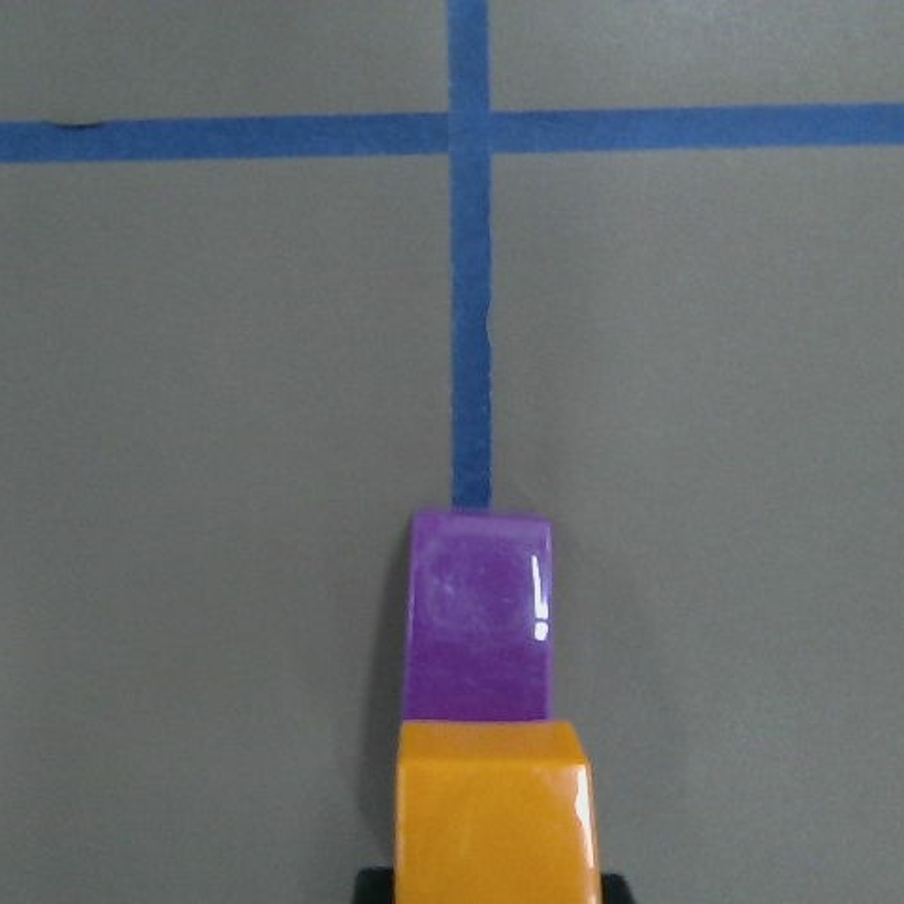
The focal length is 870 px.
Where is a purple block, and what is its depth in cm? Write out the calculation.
Pixel: (479, 639)
Opposite edges: (409, 614), (550, 619)
Size in the image = sqrt((550 - 409)^2 + (619 - 614)^2) = 141 px
Physical size ≈ 3.1 cm
Distance from the camera = focal length * physical size / size in the image = 870 * 3.1 / 141 = 19.1 cm
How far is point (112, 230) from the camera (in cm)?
21.5
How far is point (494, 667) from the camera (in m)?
0.188
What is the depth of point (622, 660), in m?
0.215
